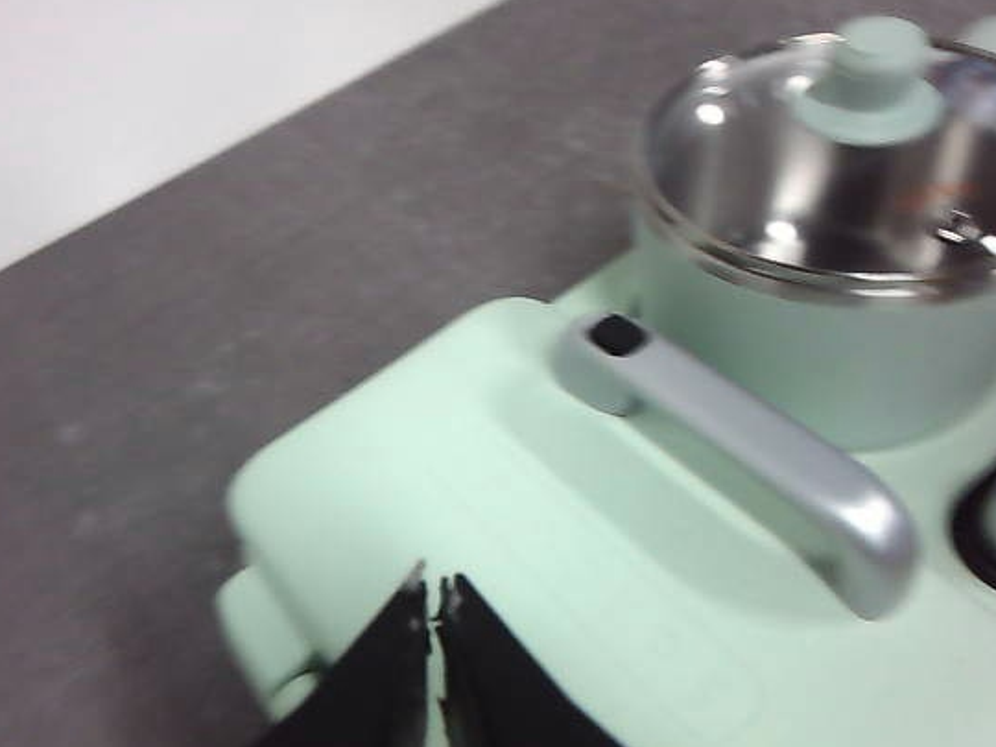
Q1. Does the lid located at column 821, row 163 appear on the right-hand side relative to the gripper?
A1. Yes.

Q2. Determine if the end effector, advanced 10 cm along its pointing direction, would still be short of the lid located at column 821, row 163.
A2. Yes.

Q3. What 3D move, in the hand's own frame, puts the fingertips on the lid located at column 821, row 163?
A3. Right: 15.4 cm, up: 4.4 cm and forward: 23.4 cm.

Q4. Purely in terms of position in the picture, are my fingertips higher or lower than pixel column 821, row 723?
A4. Higher.

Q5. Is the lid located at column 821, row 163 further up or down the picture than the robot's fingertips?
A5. Up.

